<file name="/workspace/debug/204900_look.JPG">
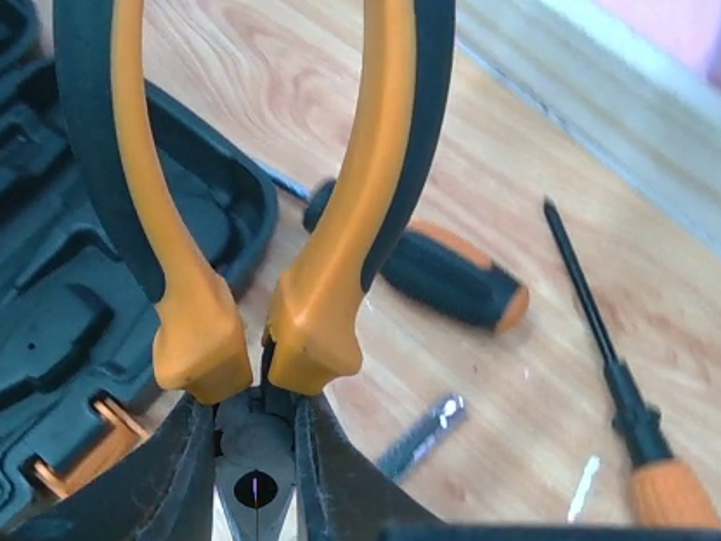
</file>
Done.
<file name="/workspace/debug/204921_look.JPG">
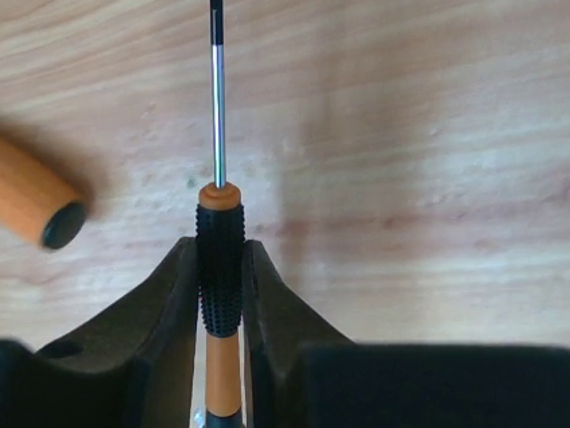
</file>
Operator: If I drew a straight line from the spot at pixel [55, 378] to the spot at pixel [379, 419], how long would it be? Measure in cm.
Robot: About 2.6 cm
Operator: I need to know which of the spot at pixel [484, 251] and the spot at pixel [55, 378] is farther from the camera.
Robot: The spot at pixel [484, 251]
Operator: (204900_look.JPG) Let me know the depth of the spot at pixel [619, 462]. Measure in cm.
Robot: About 26.1 cm
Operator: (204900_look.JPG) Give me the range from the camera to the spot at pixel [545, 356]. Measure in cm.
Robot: About 27.9 cm
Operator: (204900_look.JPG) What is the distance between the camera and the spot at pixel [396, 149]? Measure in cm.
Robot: About 10.6 cm
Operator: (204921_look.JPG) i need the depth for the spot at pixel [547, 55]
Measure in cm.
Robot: About 15.1 cm
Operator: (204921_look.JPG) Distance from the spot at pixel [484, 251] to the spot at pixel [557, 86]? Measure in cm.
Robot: About 5.4 cm
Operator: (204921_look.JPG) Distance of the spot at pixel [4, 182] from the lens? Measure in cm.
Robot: About 17.9 cm
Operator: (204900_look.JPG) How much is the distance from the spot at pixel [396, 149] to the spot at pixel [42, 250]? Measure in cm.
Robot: About 20.9 cm
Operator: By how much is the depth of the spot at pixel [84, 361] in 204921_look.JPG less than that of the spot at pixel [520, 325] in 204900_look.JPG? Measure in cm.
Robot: 22.0 cm
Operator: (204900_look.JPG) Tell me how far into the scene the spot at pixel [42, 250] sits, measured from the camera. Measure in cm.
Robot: About 26.5 cm
